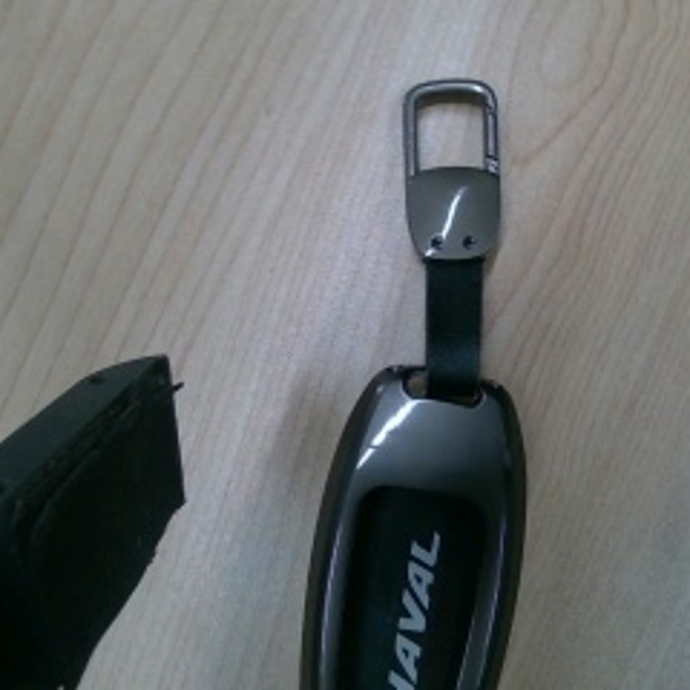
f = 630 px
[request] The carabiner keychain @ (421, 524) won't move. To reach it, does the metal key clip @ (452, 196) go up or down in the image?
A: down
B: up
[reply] A
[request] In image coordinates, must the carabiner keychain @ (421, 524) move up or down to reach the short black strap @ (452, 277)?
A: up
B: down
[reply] A
